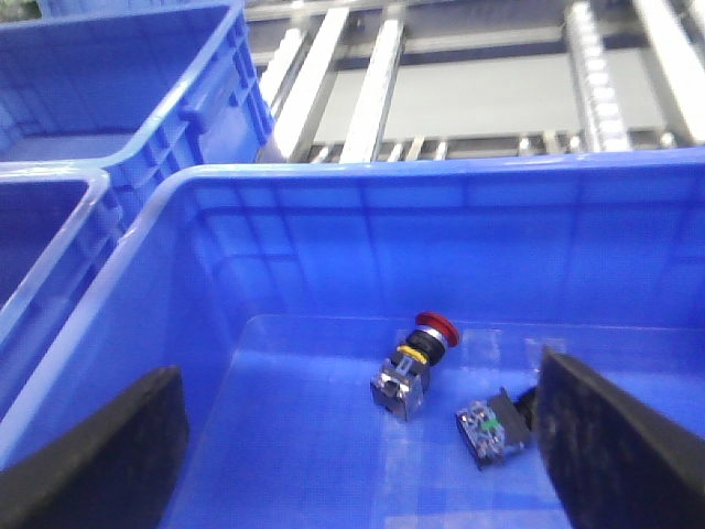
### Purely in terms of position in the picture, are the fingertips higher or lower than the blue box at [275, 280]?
lower

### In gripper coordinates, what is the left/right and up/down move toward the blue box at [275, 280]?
2.7 inches to the left, then 4.4 inches down

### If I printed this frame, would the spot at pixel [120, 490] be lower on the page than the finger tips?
yes

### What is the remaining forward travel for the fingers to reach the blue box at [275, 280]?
12.7 inches

